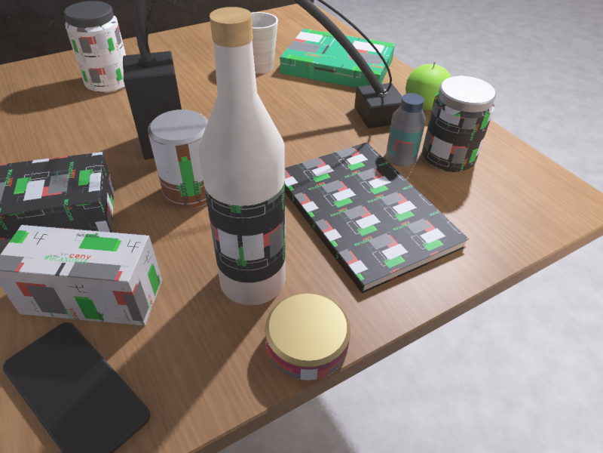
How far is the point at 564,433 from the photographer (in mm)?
1156

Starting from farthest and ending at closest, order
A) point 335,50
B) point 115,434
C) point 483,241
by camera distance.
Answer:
point 335,50 > point 483,241 > point 115,434

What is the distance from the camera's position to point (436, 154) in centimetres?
69.0

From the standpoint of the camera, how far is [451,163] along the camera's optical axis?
688mm

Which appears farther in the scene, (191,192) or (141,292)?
(191,192)

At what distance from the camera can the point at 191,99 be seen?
2.736ft

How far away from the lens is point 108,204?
0.613 meters

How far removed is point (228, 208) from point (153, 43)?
698 mm

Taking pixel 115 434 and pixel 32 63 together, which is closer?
pixel 115 434

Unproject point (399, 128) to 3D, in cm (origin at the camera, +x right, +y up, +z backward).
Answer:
(13.7, 13.6, -67.2)

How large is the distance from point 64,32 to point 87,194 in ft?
1.756

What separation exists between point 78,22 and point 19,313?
0.478 metres

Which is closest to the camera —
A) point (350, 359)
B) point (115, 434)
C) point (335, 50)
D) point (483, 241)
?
point (115, 434)

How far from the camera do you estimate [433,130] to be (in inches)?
26.73

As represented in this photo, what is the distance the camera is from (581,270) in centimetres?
151.8

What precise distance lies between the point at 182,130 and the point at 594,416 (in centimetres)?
121.0

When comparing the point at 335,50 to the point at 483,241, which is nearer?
the point at 483,241

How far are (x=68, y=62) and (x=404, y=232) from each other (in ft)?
2.398

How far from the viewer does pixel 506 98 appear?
2.250 meters

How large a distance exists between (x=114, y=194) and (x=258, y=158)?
33.8 cm

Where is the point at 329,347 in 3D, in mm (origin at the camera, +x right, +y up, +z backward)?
(27, -115, -458)

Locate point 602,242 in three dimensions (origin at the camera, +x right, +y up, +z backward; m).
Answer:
(1.005, -0.054, -1.605)

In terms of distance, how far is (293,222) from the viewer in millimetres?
626
